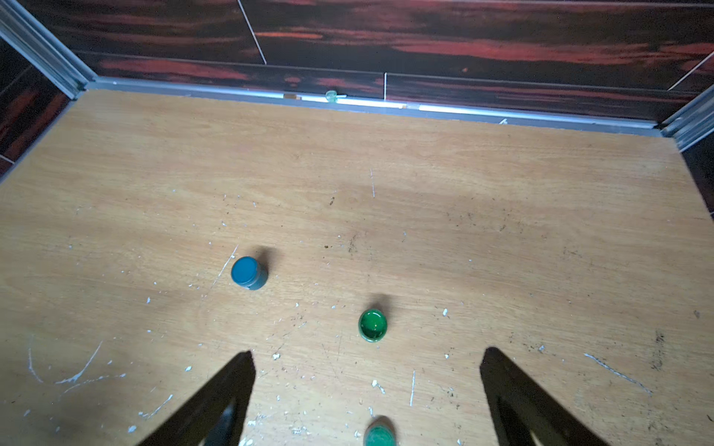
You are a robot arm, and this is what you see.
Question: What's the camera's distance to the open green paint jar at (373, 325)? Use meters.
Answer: about 0.285m

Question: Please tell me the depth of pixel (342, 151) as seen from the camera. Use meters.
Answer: about 0.430m

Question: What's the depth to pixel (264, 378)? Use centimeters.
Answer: about 28.7cm

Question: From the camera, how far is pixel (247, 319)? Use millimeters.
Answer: about 316mm

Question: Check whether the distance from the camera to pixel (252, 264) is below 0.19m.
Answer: nope

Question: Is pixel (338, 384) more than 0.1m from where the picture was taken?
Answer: yep

